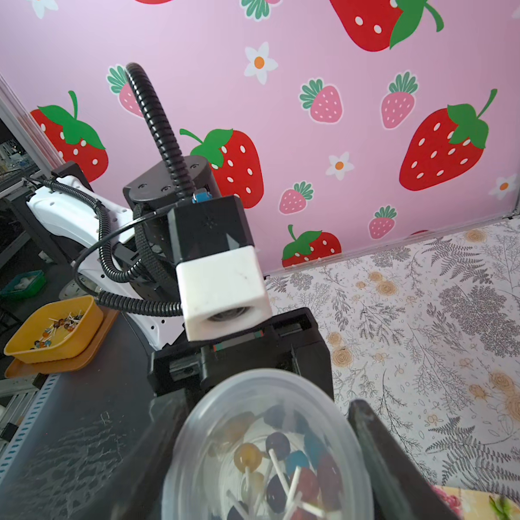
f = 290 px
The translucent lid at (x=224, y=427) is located 1.4 cm from the end effector's fingertips.
